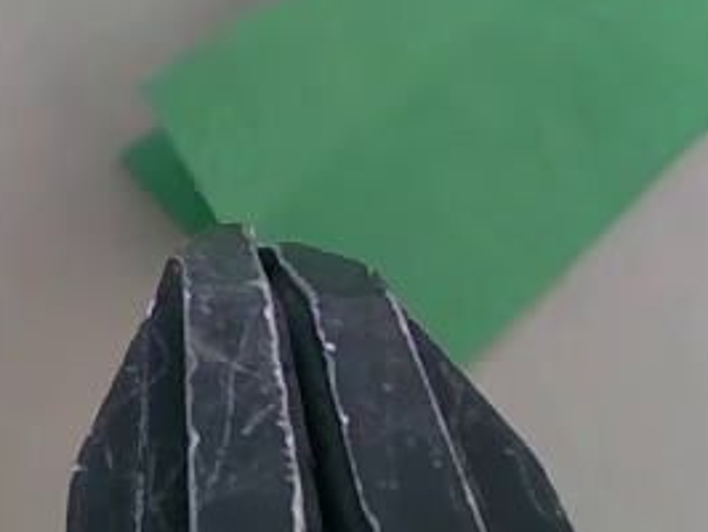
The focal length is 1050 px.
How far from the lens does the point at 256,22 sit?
0.641ft

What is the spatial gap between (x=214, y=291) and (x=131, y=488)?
0.018 meters

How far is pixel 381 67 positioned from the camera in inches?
7.72

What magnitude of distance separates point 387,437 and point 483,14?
0.511ft

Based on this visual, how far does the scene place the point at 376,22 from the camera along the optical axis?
201 mm

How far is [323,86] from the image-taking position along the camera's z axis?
19.0 centimetres

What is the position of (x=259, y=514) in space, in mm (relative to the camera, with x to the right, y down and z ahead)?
(-6, 14, 62)

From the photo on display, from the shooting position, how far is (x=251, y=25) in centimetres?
19.5

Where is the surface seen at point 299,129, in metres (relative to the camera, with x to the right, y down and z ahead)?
(-0.010, -0.024, 0.185)

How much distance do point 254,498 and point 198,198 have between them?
12.6cm

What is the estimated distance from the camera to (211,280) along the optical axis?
0.080 metres

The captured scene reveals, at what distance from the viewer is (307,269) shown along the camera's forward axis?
3.25 inches

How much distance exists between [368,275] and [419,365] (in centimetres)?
1.1

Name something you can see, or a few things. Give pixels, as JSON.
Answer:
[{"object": "paper", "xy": [488, 110]}]

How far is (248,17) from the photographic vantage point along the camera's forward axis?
19.6cm
